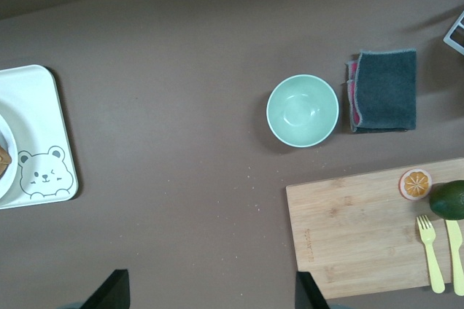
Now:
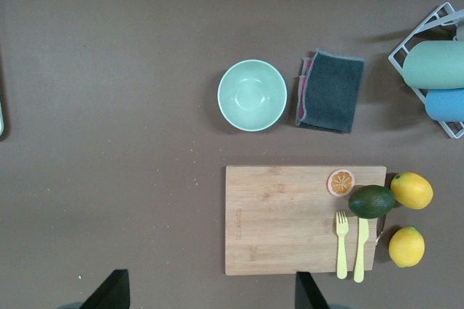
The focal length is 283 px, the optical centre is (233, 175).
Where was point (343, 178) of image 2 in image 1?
[418, 178]
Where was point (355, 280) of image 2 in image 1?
[457, 293]
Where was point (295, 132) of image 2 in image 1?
[352, 139]
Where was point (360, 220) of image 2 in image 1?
[448, 222]
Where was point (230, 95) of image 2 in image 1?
[278, 115]
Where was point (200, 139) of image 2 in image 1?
[256, 164]
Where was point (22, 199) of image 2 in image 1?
[100, 247]
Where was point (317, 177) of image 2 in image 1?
[387, 182]
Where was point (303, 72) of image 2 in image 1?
[350, 77]
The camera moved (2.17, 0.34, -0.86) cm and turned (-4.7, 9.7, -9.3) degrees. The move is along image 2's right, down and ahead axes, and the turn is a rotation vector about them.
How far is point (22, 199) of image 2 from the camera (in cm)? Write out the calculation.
In image 1: (100, 247)
Lens distortion: small
Without the rotation = (100, 247) rotated by (4.7, -9.7, 9.3) degrees = (29, 201)
Shift in x = 29 - 22 = 7 px, too small to triangulate
Estimated depth ~ 55.0 cm
